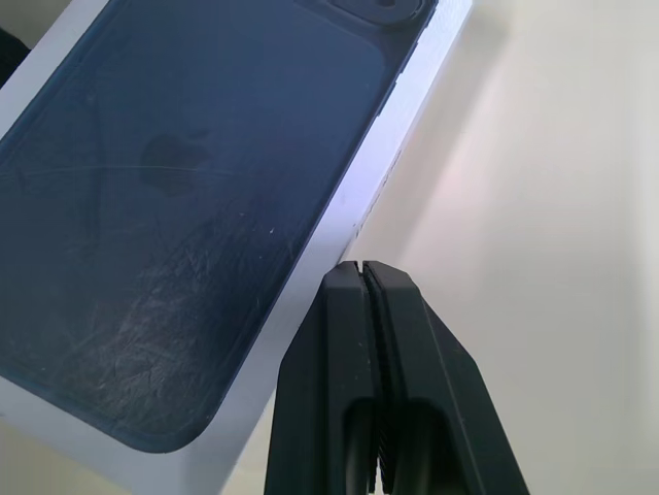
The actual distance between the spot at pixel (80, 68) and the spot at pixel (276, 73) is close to 5 centimeters.
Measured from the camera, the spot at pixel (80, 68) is 10 centimeters away.
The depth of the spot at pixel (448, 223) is 14 centimeters.
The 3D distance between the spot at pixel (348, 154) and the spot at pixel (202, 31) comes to 5 centimeters.
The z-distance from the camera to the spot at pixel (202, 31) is 11 centimeters.
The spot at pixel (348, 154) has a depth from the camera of 10 centimeters.
